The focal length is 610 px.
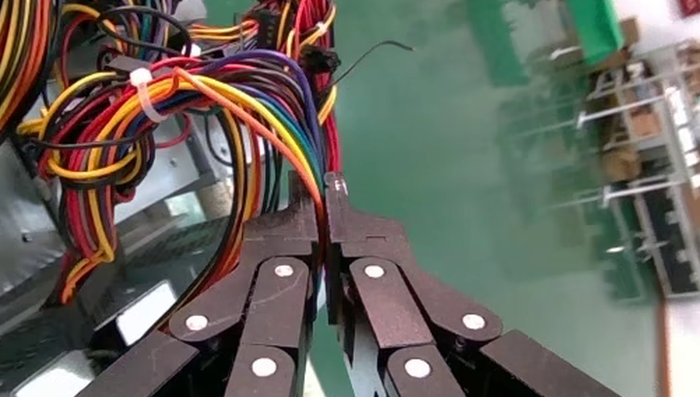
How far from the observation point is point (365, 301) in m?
0.11

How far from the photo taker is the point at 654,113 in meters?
3.69

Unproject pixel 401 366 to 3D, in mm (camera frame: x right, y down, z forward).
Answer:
(7, 25, 92)

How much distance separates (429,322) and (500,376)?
0.01 meters

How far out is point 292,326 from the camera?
0.10 m

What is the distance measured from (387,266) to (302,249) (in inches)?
0.73

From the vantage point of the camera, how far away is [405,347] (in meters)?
0.10

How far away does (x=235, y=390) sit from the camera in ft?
0.28

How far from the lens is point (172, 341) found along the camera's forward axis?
3.75 inches

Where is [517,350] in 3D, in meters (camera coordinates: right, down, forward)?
(0.025, 0.023, 0.097)

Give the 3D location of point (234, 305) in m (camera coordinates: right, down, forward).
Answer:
(-0.021, 0.019, 0.106)

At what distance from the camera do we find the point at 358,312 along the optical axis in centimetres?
11.1

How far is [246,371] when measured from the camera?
8.8cm

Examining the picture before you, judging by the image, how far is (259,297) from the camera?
10.8cm
